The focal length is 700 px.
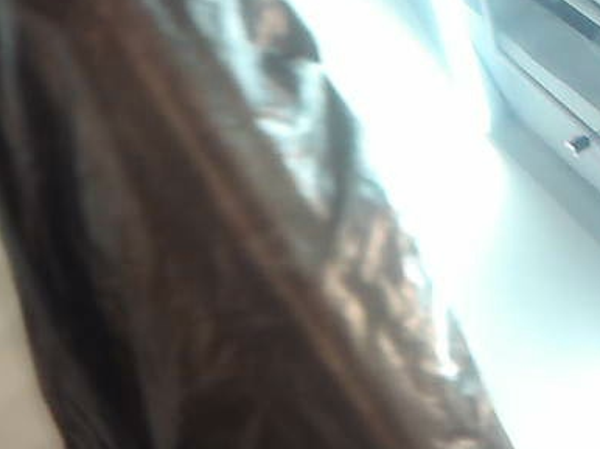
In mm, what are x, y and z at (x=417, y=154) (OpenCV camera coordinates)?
(1020, -611, 6327)

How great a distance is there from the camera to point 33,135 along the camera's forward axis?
0.091 metres

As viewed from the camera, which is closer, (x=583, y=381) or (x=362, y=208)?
(x=362, y=208)

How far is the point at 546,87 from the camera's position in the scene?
5424 millimetres

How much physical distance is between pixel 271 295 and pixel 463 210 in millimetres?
5906

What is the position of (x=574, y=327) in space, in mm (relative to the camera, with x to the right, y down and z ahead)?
(1867, 706, 5039)

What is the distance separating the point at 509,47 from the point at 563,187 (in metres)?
1.167

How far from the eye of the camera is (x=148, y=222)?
88 mm

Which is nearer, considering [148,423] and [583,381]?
[148,423]

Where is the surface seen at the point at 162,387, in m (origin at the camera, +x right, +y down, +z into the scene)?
(-0.018, 0.021, 0.090)

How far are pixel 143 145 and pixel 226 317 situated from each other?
0.95 inches

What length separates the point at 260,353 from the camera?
0.088 metres

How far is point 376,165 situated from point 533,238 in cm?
570.8

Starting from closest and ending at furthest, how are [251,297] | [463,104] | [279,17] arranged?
[251,297] < [279,17] < [463,104]

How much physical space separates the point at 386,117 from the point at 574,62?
1.521m

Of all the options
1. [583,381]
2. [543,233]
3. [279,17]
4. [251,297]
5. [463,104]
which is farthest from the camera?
[463,104]

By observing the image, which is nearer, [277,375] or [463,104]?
[277,375]

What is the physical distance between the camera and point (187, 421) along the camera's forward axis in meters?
0.090

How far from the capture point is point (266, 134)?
0.304ft

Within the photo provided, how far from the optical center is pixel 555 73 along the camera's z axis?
5361mm

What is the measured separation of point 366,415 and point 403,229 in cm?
2.8

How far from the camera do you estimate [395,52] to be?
6230 millimetres

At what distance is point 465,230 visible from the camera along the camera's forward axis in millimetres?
5718
